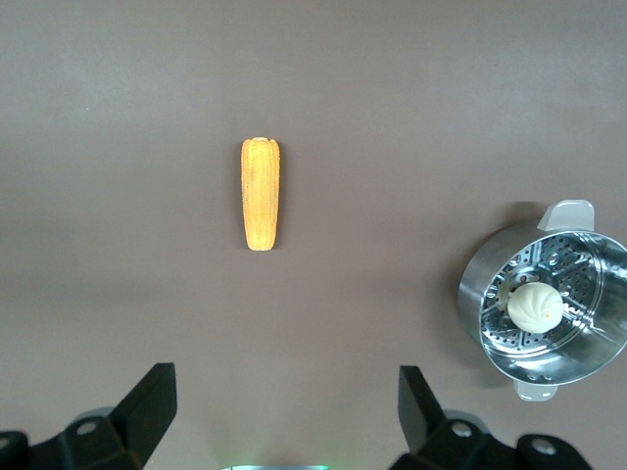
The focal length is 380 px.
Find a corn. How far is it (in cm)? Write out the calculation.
Pixel: (260, 152)
Endpoints: (260, 137), (260, 250)
Apparent size = 250 - 137 = 113 px
Physical size ≈ 15.3 cm
Distance from the camera = focal length · physical size / apparent size = 380 · 15.3 / 113 = 51.5 cm
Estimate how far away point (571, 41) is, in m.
0.511
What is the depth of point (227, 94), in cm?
51.2
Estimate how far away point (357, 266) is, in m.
0.581
